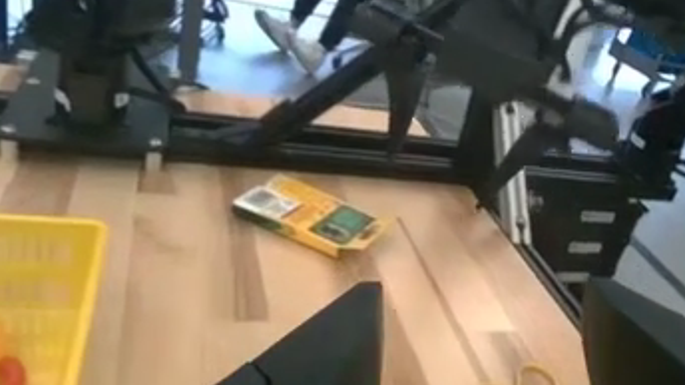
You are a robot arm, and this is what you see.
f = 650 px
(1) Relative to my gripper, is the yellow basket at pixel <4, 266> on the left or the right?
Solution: left
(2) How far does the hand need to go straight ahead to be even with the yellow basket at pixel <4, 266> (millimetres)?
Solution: 223
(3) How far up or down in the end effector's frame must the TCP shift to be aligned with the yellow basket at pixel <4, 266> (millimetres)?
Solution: down: 102
